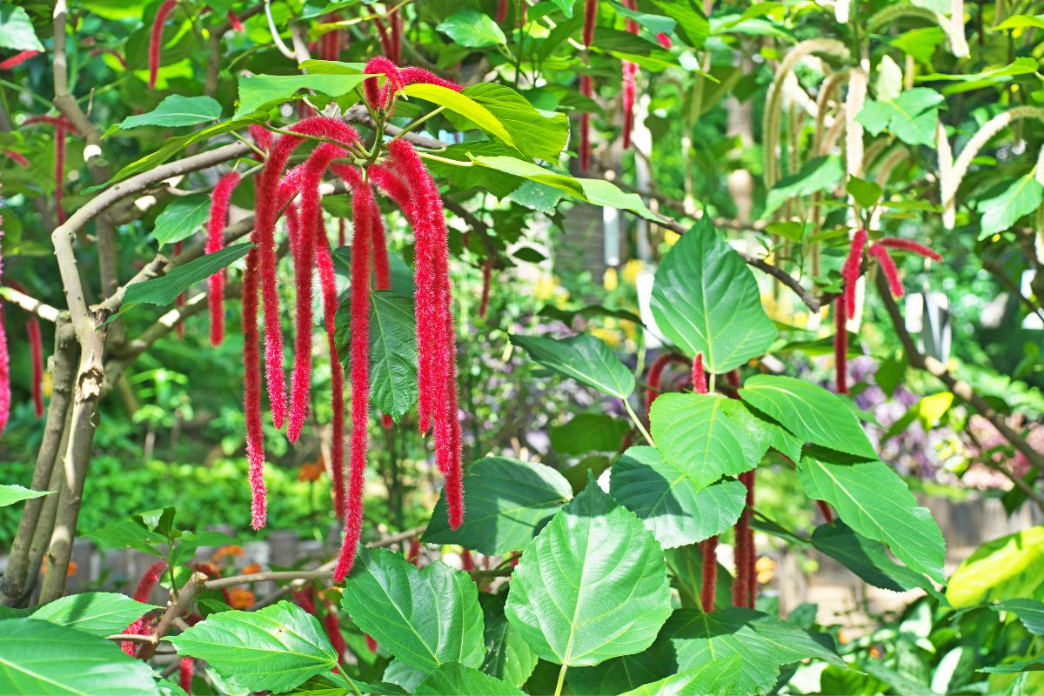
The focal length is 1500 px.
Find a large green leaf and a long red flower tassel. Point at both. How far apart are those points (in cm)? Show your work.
Large green leaf: pixel (589, 585), depth ≈ 123.6 cm
Long red flower tassel: pixel (358, 377), depth ≈ 119.8 cm
Offset across the image ≈ 25.4 cm
Depth offset = 123.6 - 119.8 = 3.8 cm
Straight-line distance = √(offset across the image² + depth offset²) = √(25.4² + 3.8²) = 25.7 cm
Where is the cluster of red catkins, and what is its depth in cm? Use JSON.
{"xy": [365, 266], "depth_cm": 123.1}
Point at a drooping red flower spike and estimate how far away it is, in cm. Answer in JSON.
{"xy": [216, 246], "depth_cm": 139.9}
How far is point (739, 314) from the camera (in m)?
1.55
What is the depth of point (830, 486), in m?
1.42
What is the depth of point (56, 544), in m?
1.52
